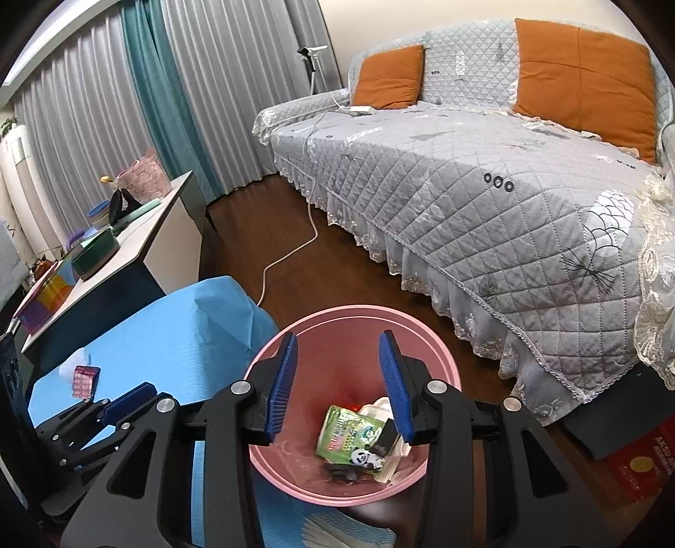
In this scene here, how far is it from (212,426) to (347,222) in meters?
0.839

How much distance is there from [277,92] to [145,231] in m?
1.953

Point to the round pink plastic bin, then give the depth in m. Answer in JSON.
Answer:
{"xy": [295, 468], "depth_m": 0.258}

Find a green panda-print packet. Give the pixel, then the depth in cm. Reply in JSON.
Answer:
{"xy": [344, 432], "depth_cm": 37.9}

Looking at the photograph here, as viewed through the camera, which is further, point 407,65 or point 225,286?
point 407,65

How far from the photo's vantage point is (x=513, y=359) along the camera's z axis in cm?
36.3

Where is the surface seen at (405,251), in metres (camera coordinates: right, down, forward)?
(0.156, -0.057, 0.576)

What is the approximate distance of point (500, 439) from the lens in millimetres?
56

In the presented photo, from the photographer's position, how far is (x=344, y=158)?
2.089ft

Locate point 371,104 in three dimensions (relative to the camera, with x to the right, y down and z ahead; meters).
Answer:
(0.178, -0.889, 1.114)

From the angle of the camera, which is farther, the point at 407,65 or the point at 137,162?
the point at 407,65

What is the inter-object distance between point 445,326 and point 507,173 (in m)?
0.432

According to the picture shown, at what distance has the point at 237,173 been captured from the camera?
6.567 ft

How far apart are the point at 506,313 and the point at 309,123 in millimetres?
1281

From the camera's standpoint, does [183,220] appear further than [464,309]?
Yes

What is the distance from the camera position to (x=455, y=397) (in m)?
0.070

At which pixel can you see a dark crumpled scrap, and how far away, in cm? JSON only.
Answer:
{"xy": [341, 472], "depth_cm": 32.9}

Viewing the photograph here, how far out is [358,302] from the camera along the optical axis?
751 mm

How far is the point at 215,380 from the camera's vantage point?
0.937ft

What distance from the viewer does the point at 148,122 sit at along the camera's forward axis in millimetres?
1386
